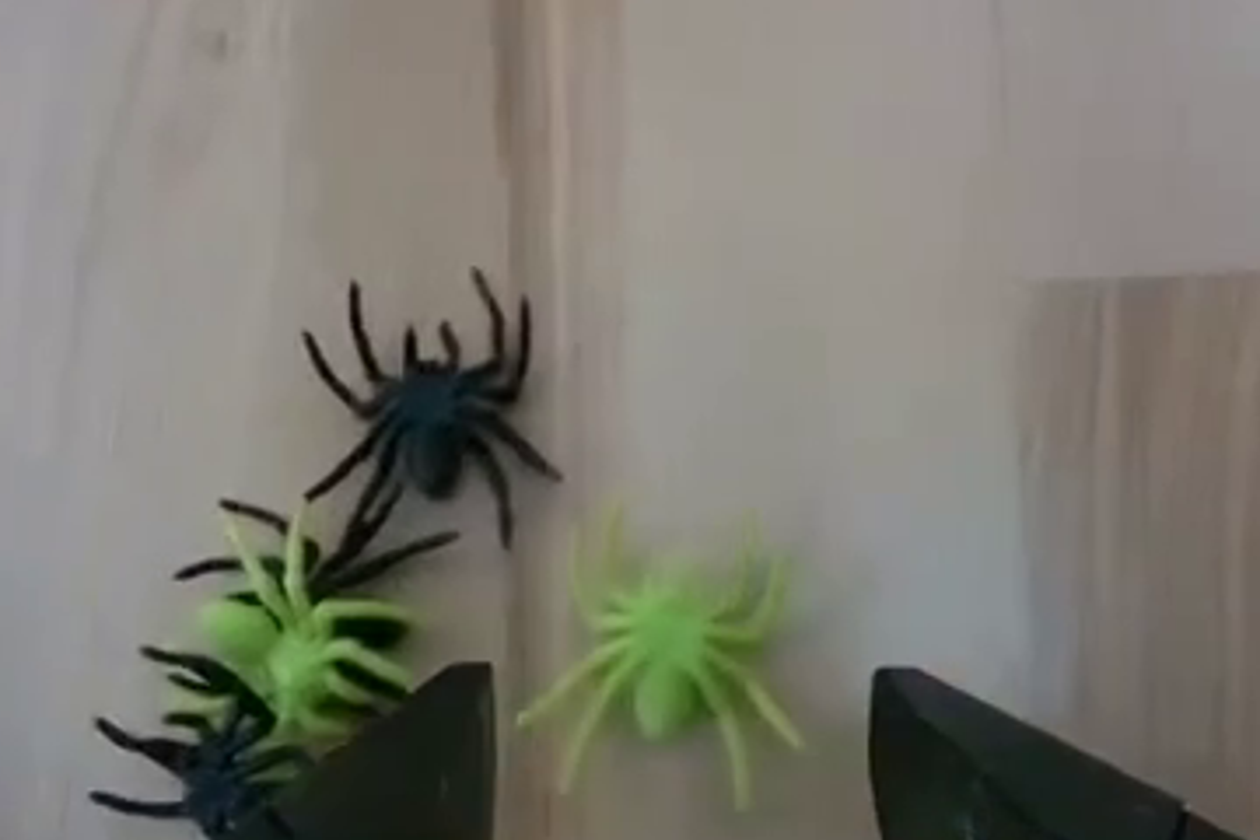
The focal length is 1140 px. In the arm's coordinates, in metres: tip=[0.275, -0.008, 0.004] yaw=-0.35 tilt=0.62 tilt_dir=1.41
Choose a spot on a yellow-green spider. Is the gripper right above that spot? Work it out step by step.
Yellow-green spider: at (670, 656)
Going straight down, the gripper lands at: (694, 724)
Error right in the image ≈ -0.003 m
Error up in the image ≈ 0.008 m
Image right, in the arm's axes = (cos(yaw), sin(yaw)) = (cos(-0.35), sin(-0.35)) = (0.939, -0.343)
Image up, in the arm's axes = (-sin(yaw), cos(yaw)) = (0.343, 0.939)
Move = error right × image right + error up × image up = -0.003 × (0.939, -0.343) + 0.008 × (0.343, 0.939) = (0.000, 0.009) m
New position = tip + move = (0.275, -0.008) + (0.000, 0.009) = (0.275, 0.001) m
Length of the move = √(0.000² + 0.009²) = 0.009 m
Lined up (within 0.02 m)? 0.009 < 0.02, so yes
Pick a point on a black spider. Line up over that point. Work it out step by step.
Black spider: at (428, 414)
Going straight down, the gripper lands at: (694, 724)
Error right in the image ≈ -0.029 m
Error up in the image ≈ 0.036 m
Image right, in the arm's axes = (cos(yaw), sin(yaw)) = (cos(-0.35), sin(-0.35)) = (0.939, -0.343)
Image up, in the arm's axes = (-sin(yaw), cos(yaw)) = (0.343, 0.939)
Move = error right × image right + error up × image up = -0.029 × (0.939, -0.343) + 0.036 × (0.343, 0.939) = (-0.015, 0.044) m
New position = tip + move = (0.275, -0.008) + (-0.015, 0.044) = (0.260, 0.036) m
Length of the move = √((-0.015)² + 0.044²) = 0.046 m
Already lined up (within 0.02 m)? 0.046 ≥ 0.02, so no
